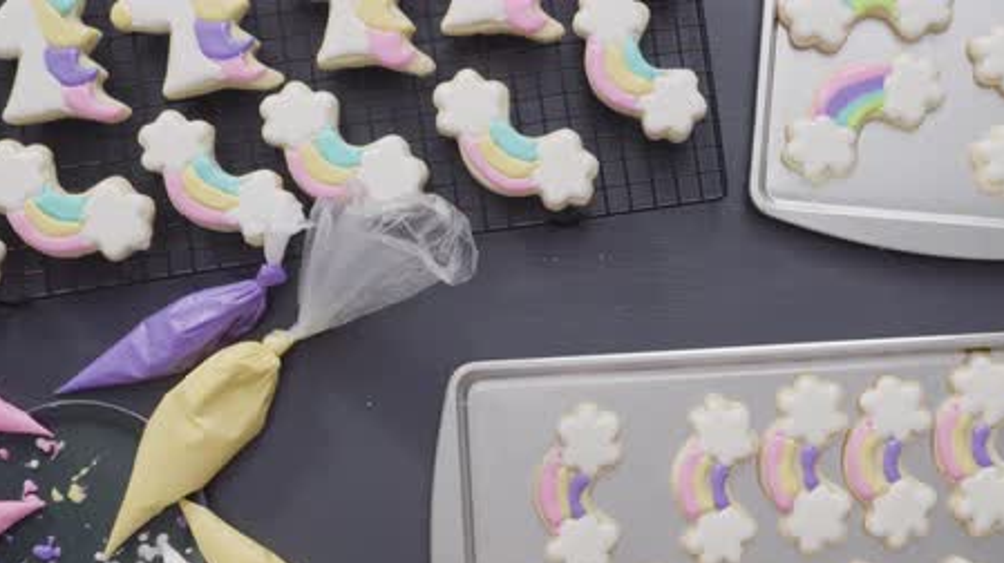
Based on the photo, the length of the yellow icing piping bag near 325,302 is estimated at 251 mm.
